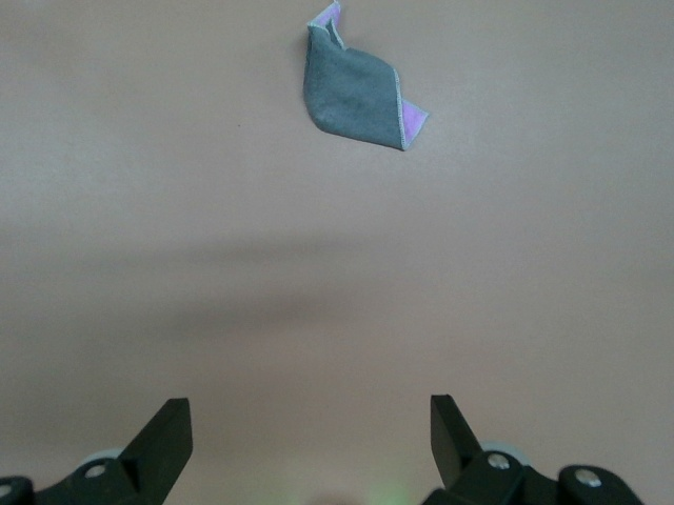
Along the camera's viewing axis, point (472, 68) is 56 cm out.
In camera coordinates, point (24, 25) has a depth of 57 cm.
From the viewpoint of this photo, point (656, 96) is 56 cm away.
Point (129, 308) lies at roughly 64 cm from the camera.
